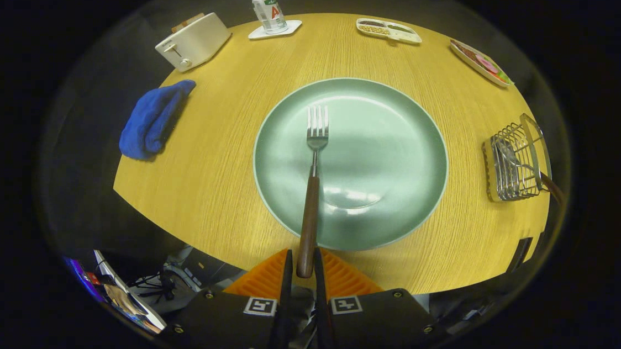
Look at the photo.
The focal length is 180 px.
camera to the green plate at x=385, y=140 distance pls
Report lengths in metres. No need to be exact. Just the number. 0.20
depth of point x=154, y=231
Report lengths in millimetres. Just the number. 648
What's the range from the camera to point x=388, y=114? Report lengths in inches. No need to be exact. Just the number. 8
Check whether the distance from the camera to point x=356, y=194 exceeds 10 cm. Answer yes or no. yes
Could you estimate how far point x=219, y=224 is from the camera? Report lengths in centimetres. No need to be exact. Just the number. 21
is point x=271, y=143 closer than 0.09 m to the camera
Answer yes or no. no
